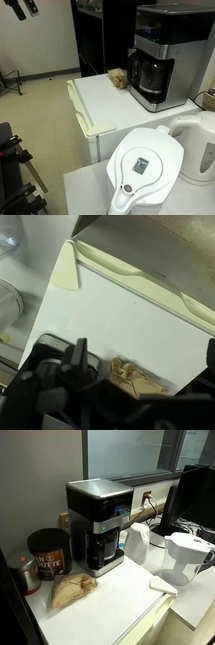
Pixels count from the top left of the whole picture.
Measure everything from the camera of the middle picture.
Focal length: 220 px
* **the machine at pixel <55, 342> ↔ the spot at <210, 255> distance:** 0.99m
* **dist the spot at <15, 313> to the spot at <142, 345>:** 0.42m
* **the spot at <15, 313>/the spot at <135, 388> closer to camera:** the spot at <135, 388>
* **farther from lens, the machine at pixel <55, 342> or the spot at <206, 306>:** the machine at pixel <55, 342>
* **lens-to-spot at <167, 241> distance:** 0.97m
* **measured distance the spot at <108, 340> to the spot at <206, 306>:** 0.26m
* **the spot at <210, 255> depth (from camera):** 1.18m
